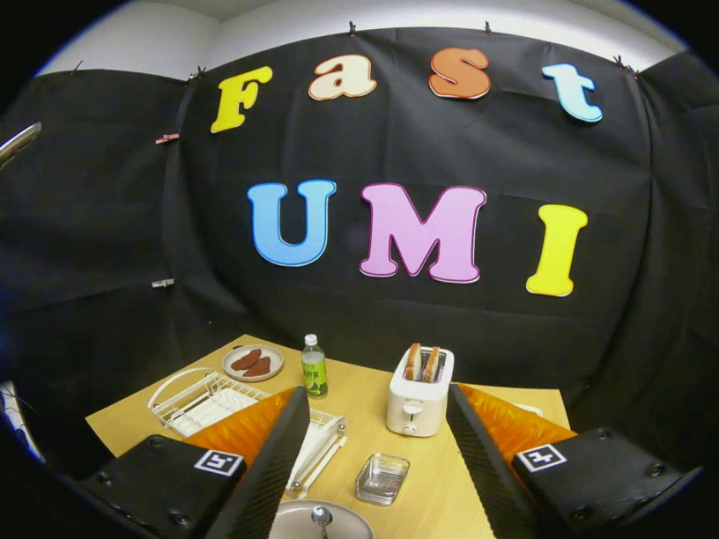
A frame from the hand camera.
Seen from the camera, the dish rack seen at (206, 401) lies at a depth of 596mm.
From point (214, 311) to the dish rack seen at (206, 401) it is 561mm.
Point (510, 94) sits 592mm from the camera.
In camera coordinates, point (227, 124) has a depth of 879mm.
